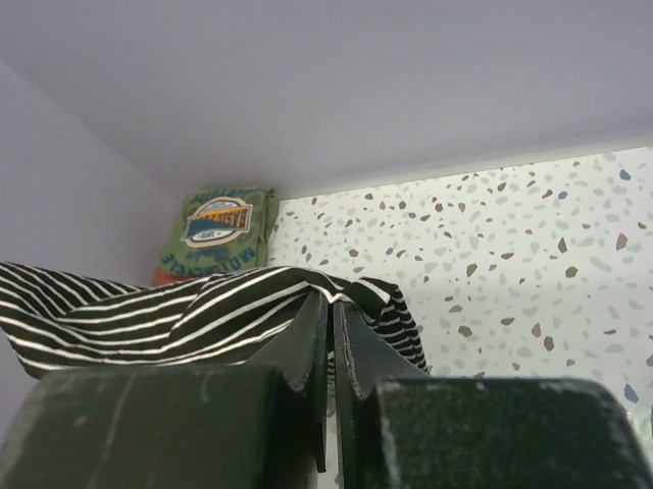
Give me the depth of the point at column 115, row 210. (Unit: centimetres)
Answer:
That's 90.3 centimetres.
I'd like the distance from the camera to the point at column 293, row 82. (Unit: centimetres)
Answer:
64.9 centimetres from the camera.
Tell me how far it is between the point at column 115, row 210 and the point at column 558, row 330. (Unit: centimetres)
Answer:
Estimated: 90.3 centimetres.
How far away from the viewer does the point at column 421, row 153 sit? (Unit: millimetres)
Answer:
753 millimetres.
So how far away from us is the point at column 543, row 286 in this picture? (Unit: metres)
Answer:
Roughly 0.586 metres from the viewpoint.
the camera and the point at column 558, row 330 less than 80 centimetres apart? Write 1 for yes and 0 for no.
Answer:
1
